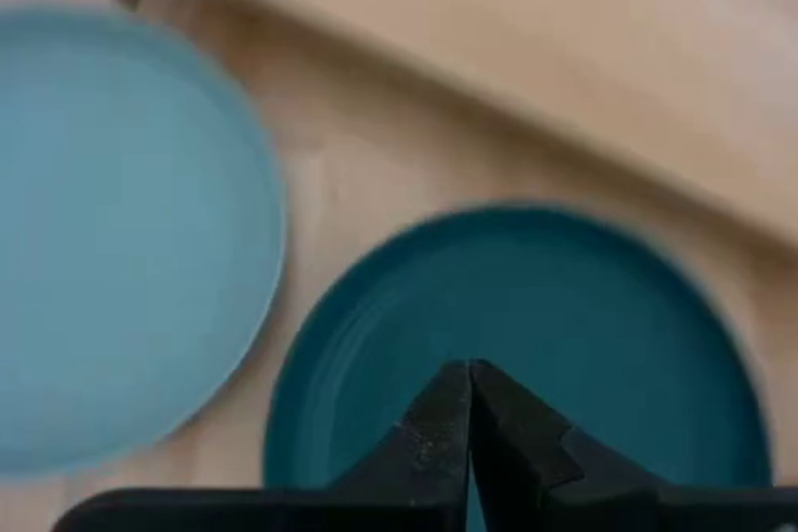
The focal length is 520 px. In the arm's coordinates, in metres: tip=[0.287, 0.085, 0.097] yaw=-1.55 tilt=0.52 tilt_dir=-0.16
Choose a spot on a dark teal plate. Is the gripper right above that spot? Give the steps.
Dark teal plate: pixel (555, 301)
Going straight down, the gripper lands at: (424, 371)
Error right in the picture ≈ 0.059 m
Error up in the picture ≈ 0.031 m
Picture right, in the arm's axes = (cos(yaw), sin(yaw)) = (cos(-1.55), sin(-1.55)) = (0.021, -1.000)
Picture up, in the arm's axes = (-sin(yaw), cos(yaw)) = (1.000, 0.021)
Move = error right × picture right + error up × picture up = 0.059 × (0.021, -1.000) + 0.031 × (1.000, 0.021) = (0.032, -0.058) m
Goal = tip + move = (0.287, 0.085) + (0.032, -0.058) = (0.319, 0.027) m
Length of the move = √(0.032² + (-0.058)²) = 0.066 m
Lined up (within 0.02 m)? 0.066 ≥ 0.02, so no
